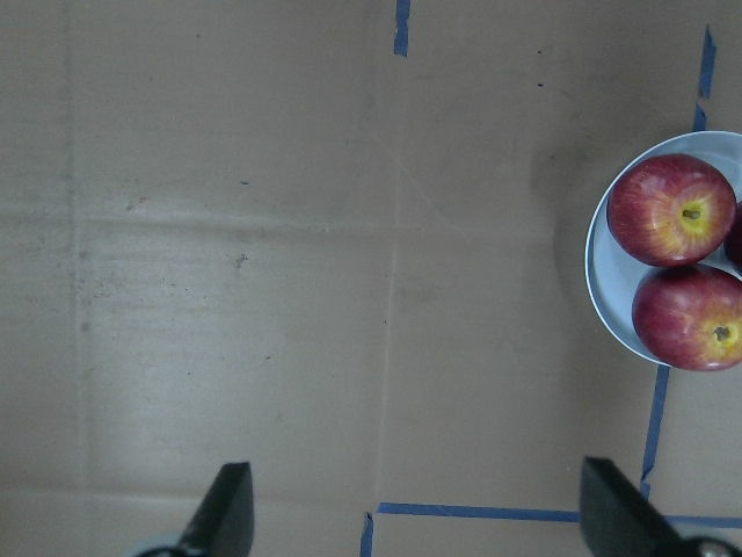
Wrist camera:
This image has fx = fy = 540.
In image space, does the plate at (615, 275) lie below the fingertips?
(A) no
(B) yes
A
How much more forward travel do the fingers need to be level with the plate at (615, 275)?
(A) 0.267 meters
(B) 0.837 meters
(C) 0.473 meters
A
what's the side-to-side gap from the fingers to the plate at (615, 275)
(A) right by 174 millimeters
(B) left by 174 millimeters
A
